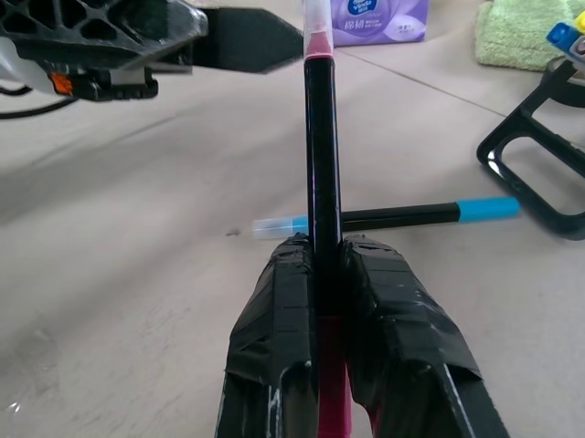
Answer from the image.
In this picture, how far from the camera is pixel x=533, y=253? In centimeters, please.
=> 18.4
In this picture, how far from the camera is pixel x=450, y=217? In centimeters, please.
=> 20.2
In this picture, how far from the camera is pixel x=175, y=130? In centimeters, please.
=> 29.3
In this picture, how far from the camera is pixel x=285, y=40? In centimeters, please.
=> 16.1
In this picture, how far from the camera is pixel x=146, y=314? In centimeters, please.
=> 18.4
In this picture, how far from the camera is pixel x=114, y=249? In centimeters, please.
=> 21.5
